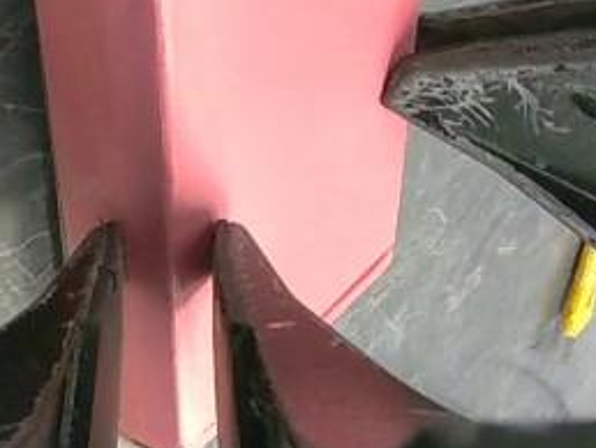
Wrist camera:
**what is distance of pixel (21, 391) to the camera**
about 3.2 inches

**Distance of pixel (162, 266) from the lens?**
about 5.6 inches

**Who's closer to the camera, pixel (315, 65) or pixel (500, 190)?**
pixel (315, 65)

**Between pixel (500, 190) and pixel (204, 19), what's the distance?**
about 9.0 inches

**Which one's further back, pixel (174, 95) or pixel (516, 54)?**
pixel (516, 54)

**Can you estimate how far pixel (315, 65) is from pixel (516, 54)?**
about 1.7 inches

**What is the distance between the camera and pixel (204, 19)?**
about 5.0 inches

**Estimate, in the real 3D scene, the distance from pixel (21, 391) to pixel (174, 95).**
about 2.3 inches

